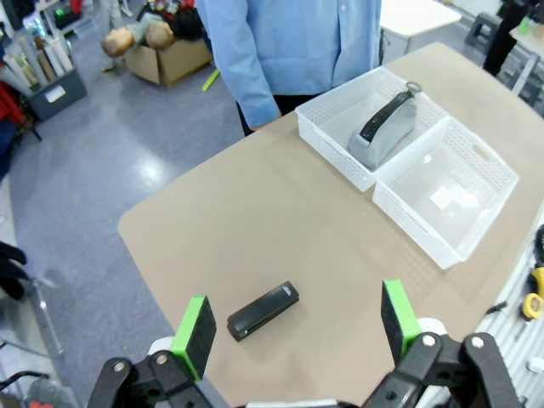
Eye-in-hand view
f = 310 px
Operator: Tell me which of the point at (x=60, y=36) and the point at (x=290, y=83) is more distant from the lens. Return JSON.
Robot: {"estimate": "point at (x=60, y=36)"}
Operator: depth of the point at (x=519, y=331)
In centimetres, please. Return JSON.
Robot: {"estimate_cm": 53.9}
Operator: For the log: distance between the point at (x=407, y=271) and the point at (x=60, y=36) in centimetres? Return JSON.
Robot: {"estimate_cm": 293.6}
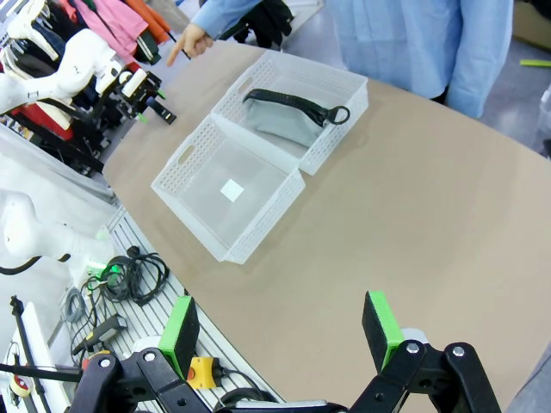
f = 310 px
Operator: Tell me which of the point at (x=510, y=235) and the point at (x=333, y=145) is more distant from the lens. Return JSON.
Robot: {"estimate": "point at (x=333, y=145)"}
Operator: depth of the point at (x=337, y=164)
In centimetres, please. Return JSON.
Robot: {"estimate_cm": 57.5}
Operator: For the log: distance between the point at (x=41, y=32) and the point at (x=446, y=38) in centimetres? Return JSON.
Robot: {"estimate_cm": 191.8}
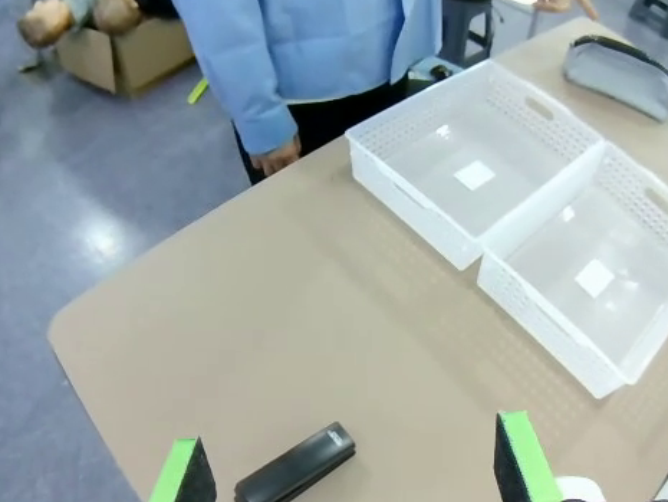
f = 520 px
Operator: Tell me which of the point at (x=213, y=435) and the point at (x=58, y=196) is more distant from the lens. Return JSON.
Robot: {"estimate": "point at (x=58, y=196)"}
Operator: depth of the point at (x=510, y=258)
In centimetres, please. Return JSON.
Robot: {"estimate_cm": 60.4}
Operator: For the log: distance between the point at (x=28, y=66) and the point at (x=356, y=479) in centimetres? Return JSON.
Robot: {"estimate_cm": 295.2}
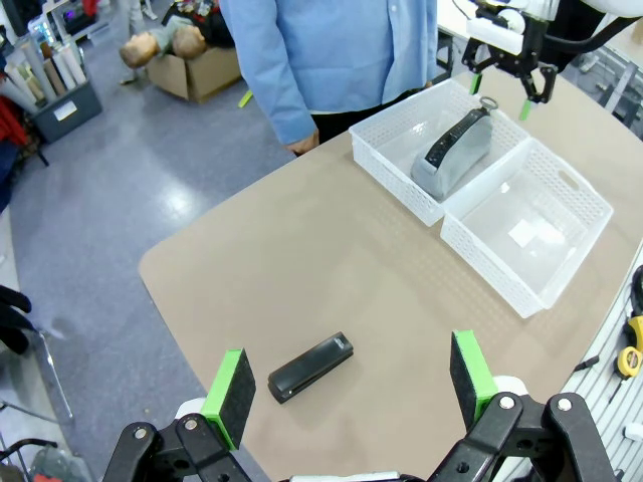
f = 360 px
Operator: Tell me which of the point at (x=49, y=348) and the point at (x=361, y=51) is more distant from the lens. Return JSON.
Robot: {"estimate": "point at (x=49, y=348)"}
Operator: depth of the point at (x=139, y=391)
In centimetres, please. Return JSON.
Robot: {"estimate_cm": 127.3}
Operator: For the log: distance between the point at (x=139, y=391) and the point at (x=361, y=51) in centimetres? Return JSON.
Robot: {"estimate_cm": 142.0}
